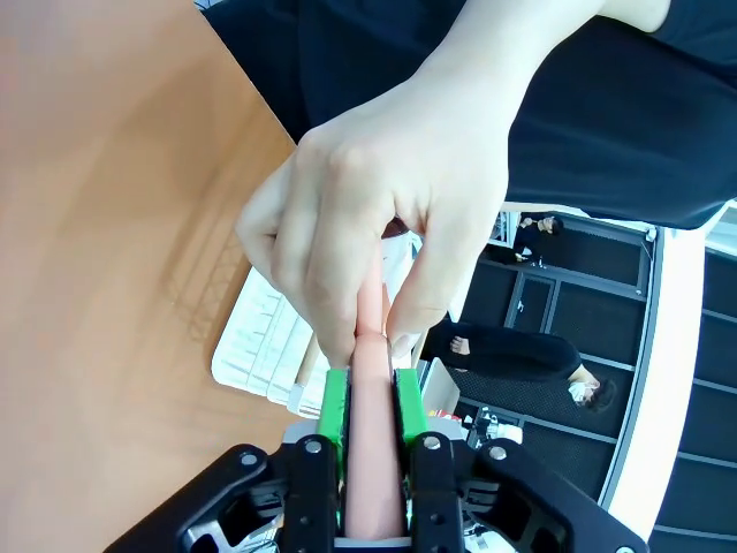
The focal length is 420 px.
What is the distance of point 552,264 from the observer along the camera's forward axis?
15.684 feet

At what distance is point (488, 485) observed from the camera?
0.100m

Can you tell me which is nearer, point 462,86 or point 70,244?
point 462,86

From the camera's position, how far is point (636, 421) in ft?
12.635

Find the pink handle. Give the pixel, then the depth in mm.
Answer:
(371,462), 114 mm

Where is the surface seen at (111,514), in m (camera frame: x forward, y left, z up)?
(0.353, 0.286, -0.258)

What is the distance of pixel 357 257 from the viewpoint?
0.180 metres

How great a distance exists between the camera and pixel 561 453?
4035 mm

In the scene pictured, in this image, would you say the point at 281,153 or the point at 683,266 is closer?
the point at 281,153

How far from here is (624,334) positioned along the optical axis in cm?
427.0

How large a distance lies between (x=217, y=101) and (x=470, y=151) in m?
0.322

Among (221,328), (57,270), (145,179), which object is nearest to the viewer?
(57,270)

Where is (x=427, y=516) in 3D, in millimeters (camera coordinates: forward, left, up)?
(84, -14, -53)

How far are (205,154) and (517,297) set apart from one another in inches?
188.93

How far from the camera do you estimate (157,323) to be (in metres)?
0.393

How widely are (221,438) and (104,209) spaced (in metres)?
0.351

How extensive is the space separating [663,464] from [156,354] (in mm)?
5178

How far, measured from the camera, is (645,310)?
4.258m
